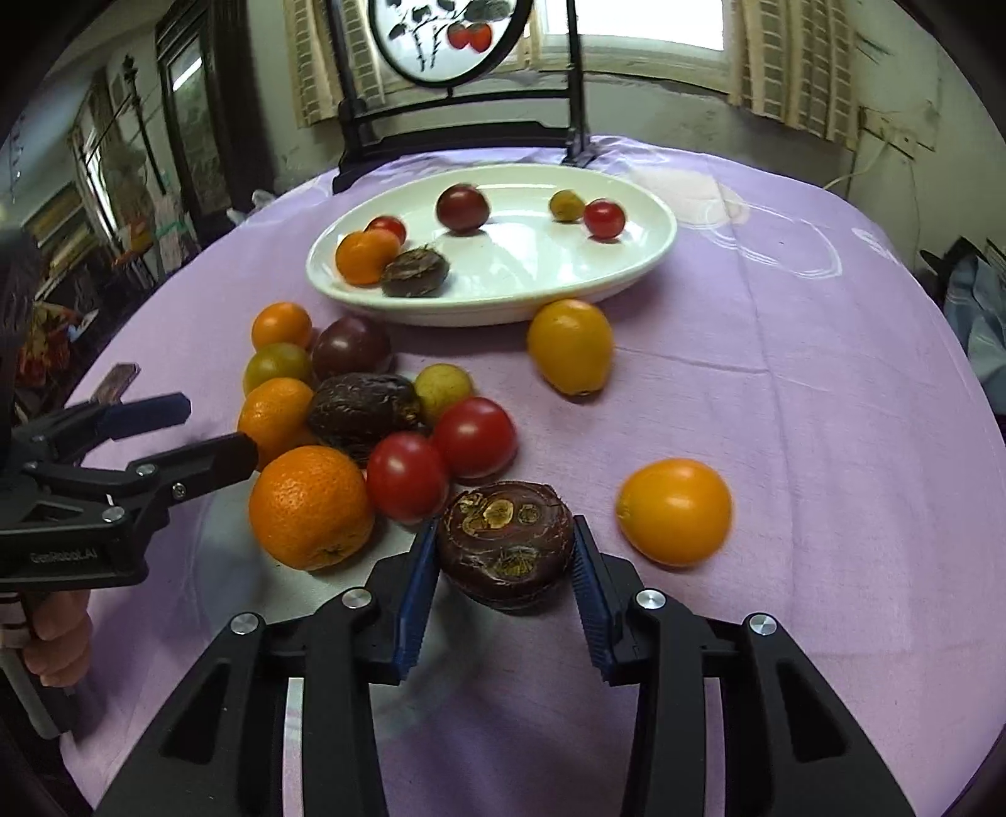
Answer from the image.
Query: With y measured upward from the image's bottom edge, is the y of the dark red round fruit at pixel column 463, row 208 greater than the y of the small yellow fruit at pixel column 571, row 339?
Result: Yes
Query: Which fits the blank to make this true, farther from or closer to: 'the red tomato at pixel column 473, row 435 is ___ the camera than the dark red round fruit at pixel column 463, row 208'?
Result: Closer to
